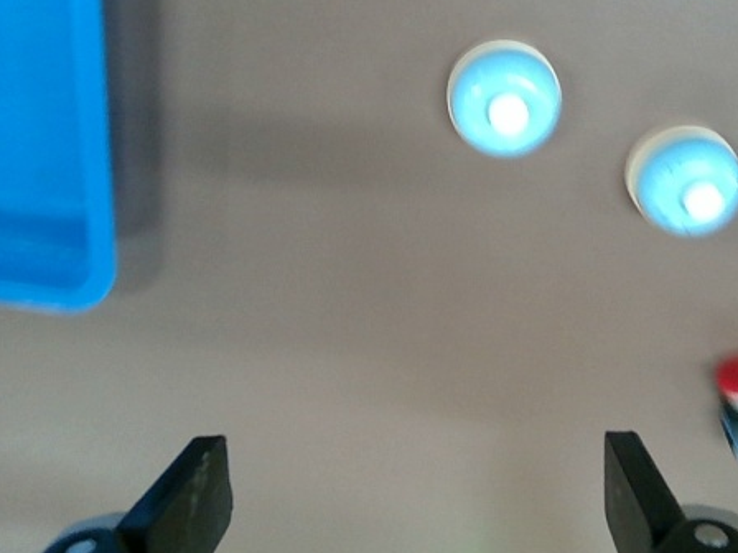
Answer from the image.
Looking at the image, is the white button at pixel (508,111) situated on the gripper's left or right?
1. right
2. left
1.
alignment move for the blue tray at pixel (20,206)?
1. 0.26 m to the left / 0.04 m down
2. 0.26 m to the left / 0.04 m up
3. 0.26 m to the right / 0.04 m down
4. 0.26 m to the right / 0.04 m up
2.
Tell me the distance from the viewpoint to the blue tray.
1. 0.19 m
2. 0.40 m
2.
How far is the white button at pixel (508,111) from me, looking through this camera?
1. 0.33 m
2. 0.17 m
1.
